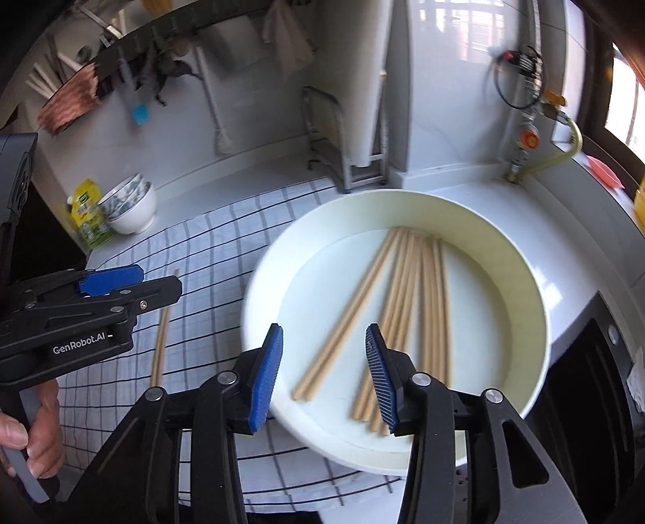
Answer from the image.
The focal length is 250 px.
1. How far apart are the spot at pixel <286, 63> and the round cream plastic basin @ <532, 283> in real space, point to point (cm)? Just the number.
48.1
2. In three-dimensional space, how far apart are the spot at pixel <457, 209> and the spot at pixel <208, 371> (cm)? Just the number.
35.1
3. Camera-to-round cream plastic basin @ <532, 283> range (cm)? Just the number.
18.5
4. dist the spot at pixel <220, 336> to the spot at pixel <371, 256> (cm)? Just the number.
20.8
